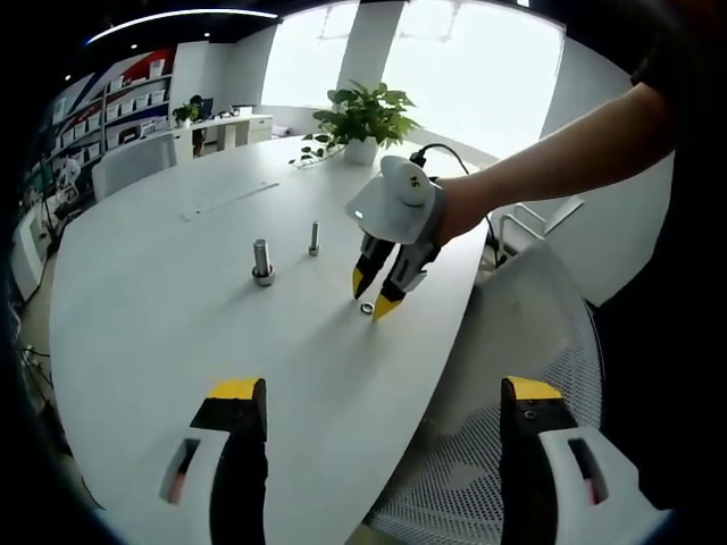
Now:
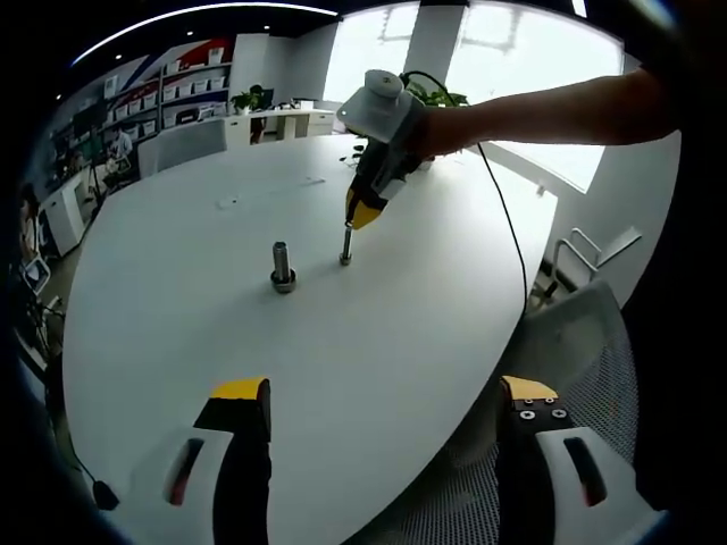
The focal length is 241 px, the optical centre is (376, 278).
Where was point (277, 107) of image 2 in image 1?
[217, 116]
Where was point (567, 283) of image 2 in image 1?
[515, 254]
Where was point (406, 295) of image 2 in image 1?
hidden
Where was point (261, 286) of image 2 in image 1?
[243, 283]
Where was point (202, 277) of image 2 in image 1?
[184, 285]
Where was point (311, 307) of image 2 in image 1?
[293, 294]
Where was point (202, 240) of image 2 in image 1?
[175, 251]
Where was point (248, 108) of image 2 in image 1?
[189, 120]
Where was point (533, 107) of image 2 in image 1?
moved
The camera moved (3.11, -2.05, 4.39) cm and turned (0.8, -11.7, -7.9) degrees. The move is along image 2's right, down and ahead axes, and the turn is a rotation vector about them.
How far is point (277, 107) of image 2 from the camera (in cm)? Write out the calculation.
Same point in image 1: (217, 116)
Lens distortion: too large to triangulate
Depth by eye ≈ 290.1 cm
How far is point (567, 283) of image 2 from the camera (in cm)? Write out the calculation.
Same point in image 1: (515, 254)
Lens distortion: too large to triangulate
Depth by eye ≈ 112.8 cm
